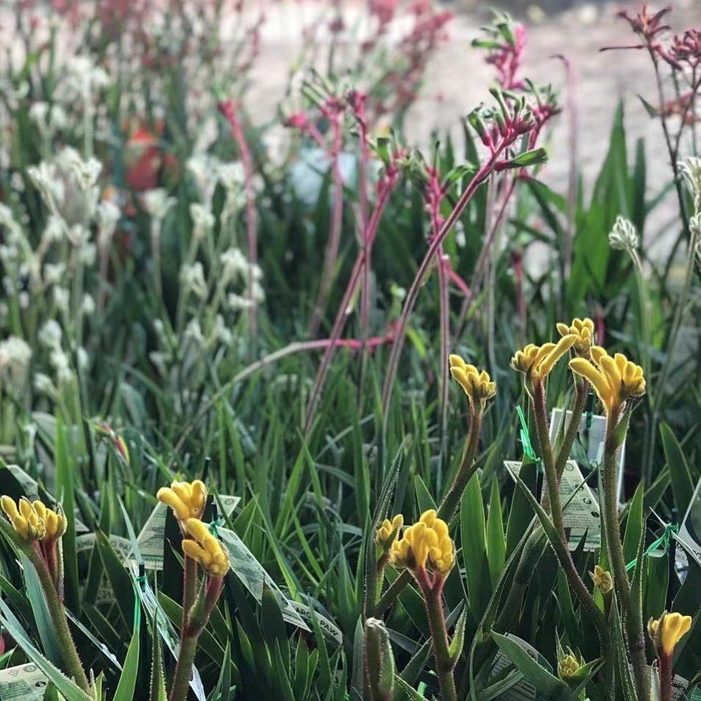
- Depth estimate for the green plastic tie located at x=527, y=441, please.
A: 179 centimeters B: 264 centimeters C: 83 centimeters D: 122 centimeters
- D
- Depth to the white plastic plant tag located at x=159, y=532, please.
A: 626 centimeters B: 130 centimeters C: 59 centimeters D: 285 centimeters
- B
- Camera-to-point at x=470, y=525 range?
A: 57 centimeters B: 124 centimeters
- B
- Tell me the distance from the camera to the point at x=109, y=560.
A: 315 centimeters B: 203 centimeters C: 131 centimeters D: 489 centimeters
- C
